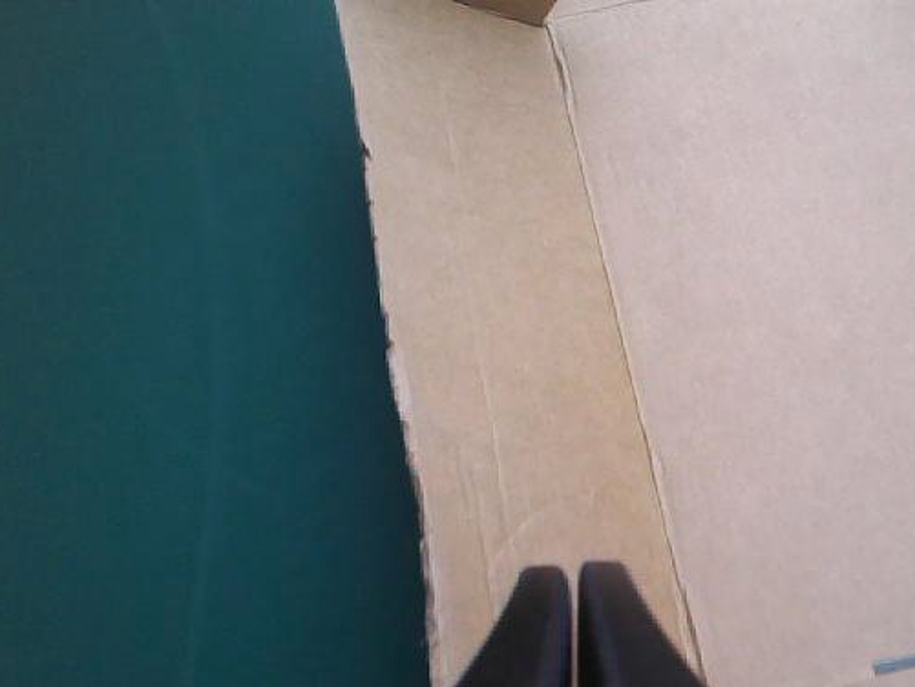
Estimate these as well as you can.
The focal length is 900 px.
Find the left/right offset of the box near 830,329 relative to the tips of the gripper. Answer in centimeters. Return JSON. Positive means right.
Answer: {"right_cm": 9.9}
camera to the box near 830,329 distance pls
Answer in centimeters. Return JSON.
Answer: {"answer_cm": 34.0}
